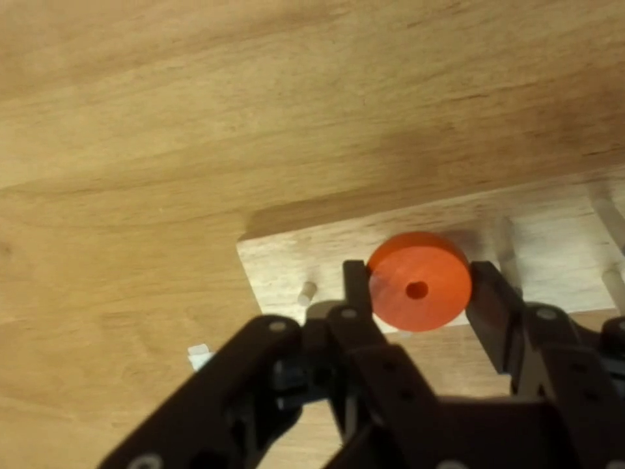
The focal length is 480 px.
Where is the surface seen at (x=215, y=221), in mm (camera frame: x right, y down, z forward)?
(-44, -6, 221)

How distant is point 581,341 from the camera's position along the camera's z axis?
4.60 inches

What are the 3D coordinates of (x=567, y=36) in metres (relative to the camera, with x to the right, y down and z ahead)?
(0.083, -0.064, 0.152)

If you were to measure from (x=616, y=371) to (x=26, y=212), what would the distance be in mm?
265

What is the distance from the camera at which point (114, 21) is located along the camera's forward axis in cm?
19.7

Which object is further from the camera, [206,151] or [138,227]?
[138,227]

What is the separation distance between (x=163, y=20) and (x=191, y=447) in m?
0.17

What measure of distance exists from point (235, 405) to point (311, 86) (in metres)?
0.13

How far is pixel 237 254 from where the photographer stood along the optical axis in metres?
0.23

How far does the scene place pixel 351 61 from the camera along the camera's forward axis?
6.91 inches

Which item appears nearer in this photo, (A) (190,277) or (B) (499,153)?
(B) (499,153)

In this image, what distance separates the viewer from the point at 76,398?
1.003 feet

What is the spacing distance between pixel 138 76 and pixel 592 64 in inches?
6.77

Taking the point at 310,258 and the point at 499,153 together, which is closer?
the point at 499,153

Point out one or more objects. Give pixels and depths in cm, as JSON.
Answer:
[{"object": "short peg", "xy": [306, 294], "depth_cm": 20.5}, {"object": "pale wooden pegboard", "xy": [550, 258], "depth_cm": 17.0}, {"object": "orange disc", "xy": [433, 307], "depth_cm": 16.0}]

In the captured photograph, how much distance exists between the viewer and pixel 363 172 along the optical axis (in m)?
0.19

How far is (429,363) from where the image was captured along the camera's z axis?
21.9 cm

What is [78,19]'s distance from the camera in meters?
0.20
